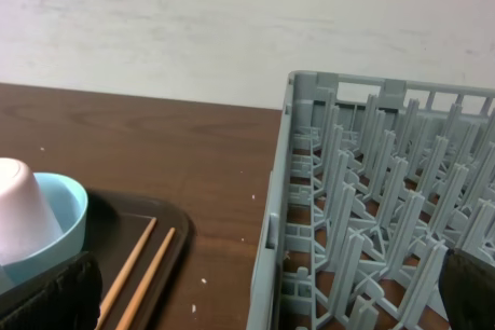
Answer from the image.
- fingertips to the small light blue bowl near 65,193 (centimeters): 27.7
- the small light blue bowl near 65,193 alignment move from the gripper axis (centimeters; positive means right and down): [-17.7, 9.1]
